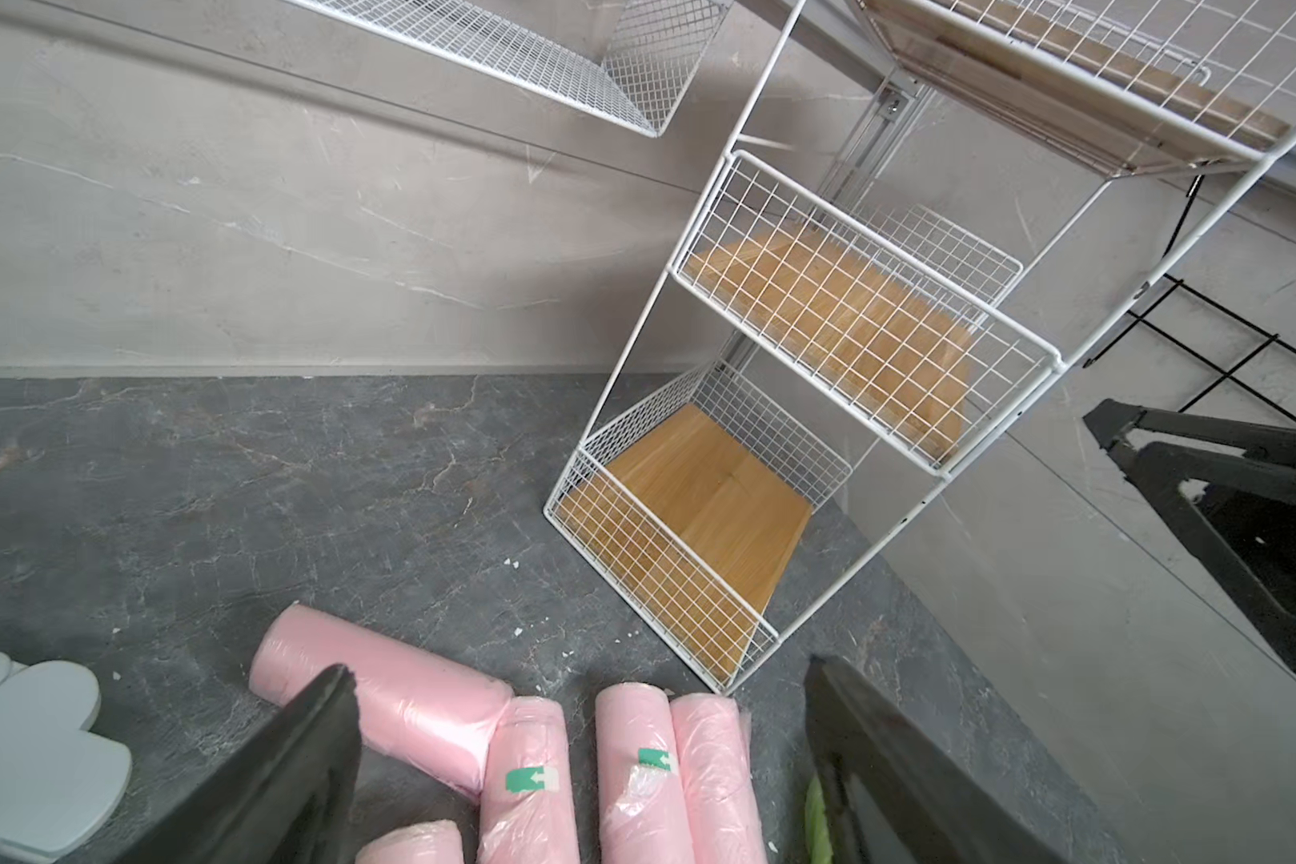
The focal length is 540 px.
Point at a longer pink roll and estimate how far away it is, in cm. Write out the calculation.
Pixel: (707, 719)
Opposite edges: (686, 802), (752, 790)
Apparent size = sqrt((752 - 686)^2 + (802 - 790)^2) = 67 px
True size ≈ 4.2 cm
Distance from the camera = focal length * true size / apparent size = 540 * 4.2 / 67 = 33.9 cm
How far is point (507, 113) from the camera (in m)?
0.446
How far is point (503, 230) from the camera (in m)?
0.516
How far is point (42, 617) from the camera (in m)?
0.279
